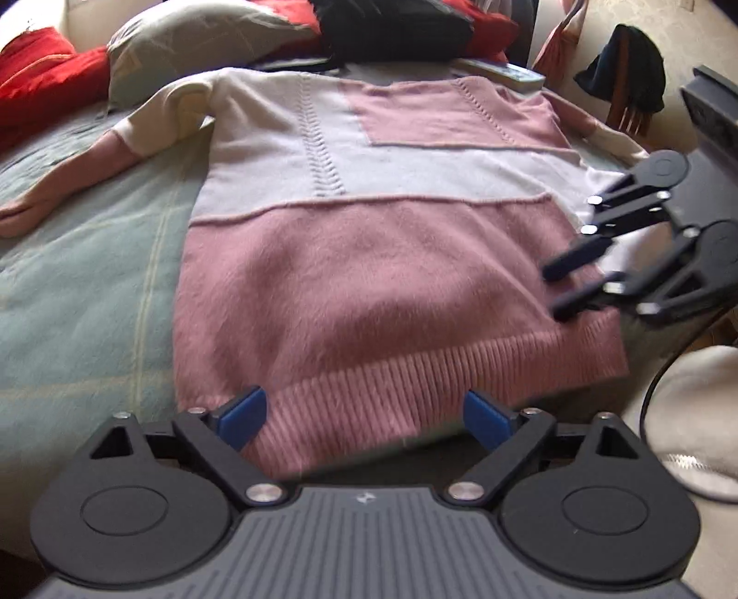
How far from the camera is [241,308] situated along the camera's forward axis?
168mm

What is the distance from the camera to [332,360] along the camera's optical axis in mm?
162

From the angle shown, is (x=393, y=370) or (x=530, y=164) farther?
(x=530, y=164)

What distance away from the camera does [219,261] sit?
7.28 inches

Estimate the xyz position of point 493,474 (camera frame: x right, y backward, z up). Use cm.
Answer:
(2.9, -6.7, -3.6)

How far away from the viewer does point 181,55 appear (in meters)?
0.462

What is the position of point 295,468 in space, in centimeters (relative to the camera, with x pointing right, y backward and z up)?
(-3.0, -13.7, -6.9)

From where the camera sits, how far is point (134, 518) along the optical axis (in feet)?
0.150

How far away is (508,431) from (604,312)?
0.527 feet

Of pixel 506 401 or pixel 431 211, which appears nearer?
pixel 506 401

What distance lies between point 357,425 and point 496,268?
0.130 meters

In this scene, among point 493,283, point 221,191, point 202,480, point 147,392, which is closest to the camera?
point 202,480

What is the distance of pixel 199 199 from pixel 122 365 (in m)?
0.136

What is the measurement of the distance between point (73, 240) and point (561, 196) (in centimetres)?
44.1

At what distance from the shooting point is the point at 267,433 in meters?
0.141

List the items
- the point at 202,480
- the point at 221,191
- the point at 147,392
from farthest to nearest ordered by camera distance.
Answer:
1. the point at 221,191
2. the point at 147,392
3. the point at 202,480

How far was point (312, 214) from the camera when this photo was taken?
219 millimetres

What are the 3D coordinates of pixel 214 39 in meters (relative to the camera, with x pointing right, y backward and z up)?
(-0.303, -0.477, 0.544)

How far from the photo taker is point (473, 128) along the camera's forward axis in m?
0.355

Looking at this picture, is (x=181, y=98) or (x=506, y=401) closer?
(x=506, y=401)

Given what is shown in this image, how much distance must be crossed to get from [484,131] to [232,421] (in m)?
0.402

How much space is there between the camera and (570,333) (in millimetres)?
193

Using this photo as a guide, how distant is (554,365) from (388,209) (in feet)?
0.491
